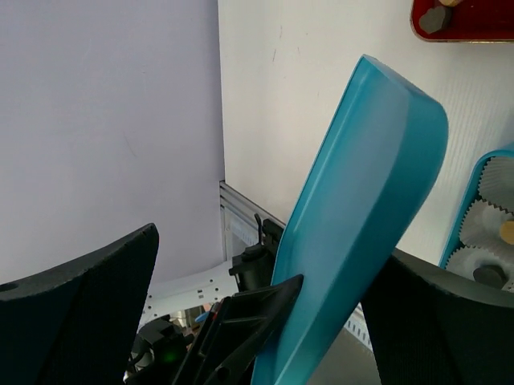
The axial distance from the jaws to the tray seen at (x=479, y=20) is 23.5 cm.
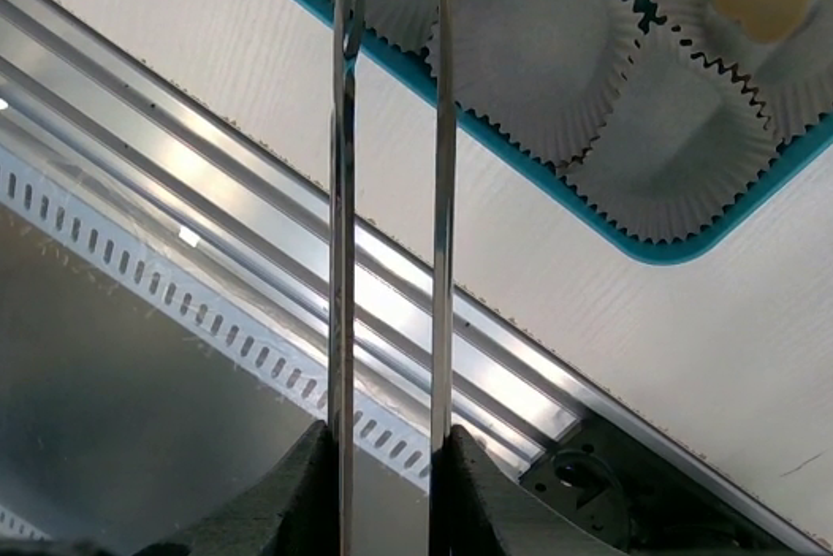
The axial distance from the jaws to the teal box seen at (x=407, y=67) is 13.1 cm.
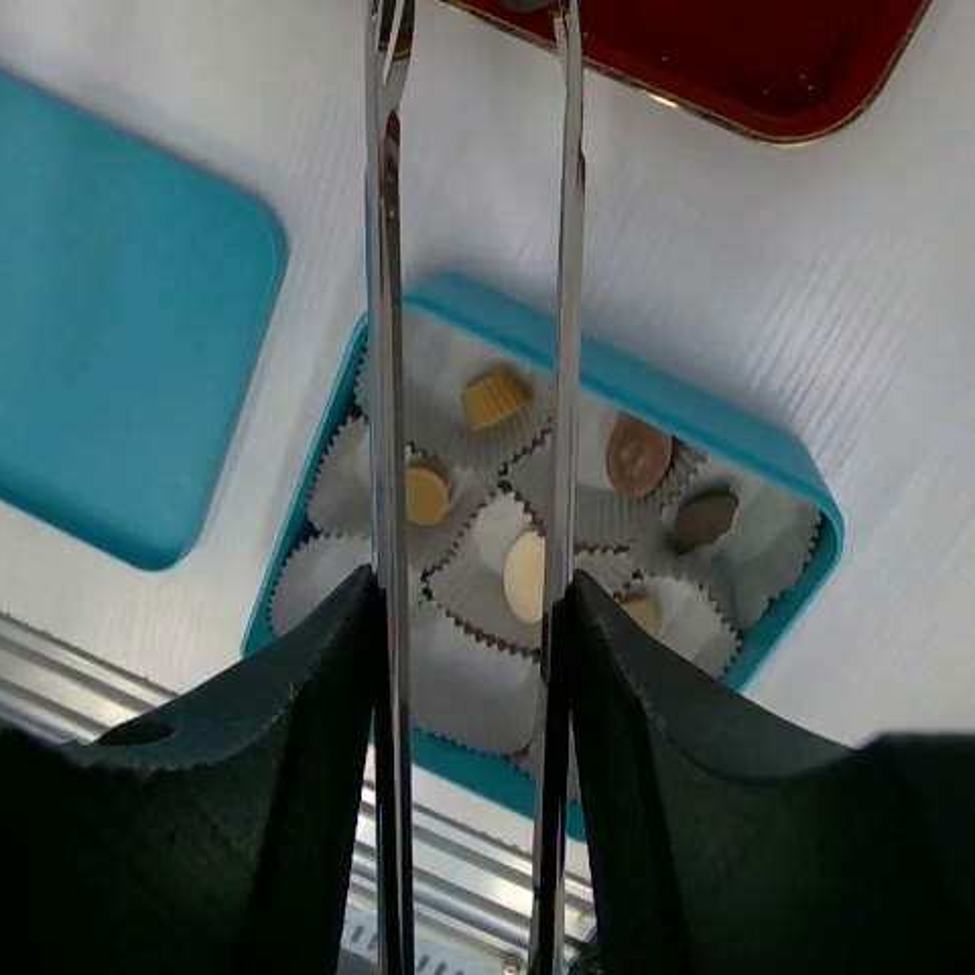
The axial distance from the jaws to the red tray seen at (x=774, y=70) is 19.3 cm.
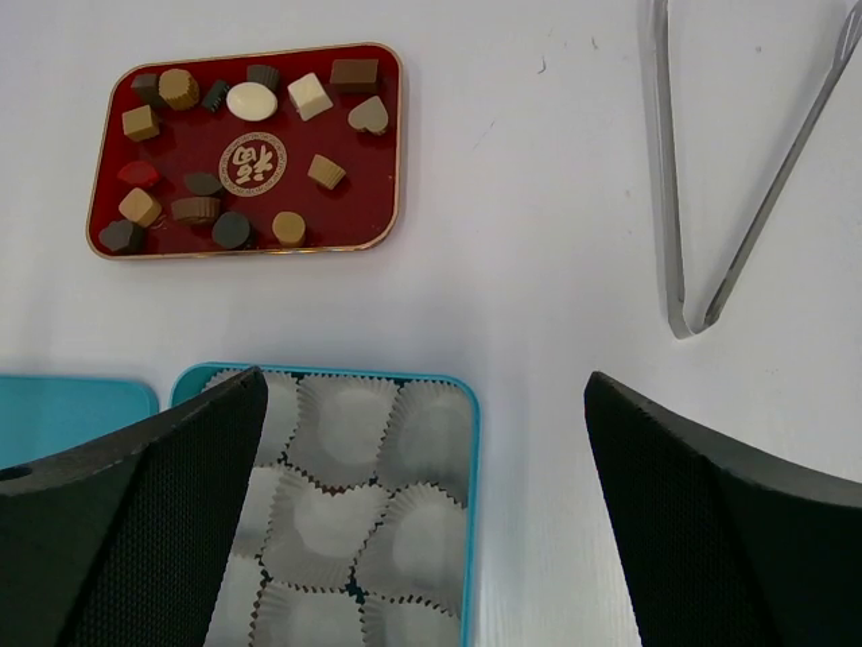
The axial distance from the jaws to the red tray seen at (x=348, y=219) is 22.1 cm.
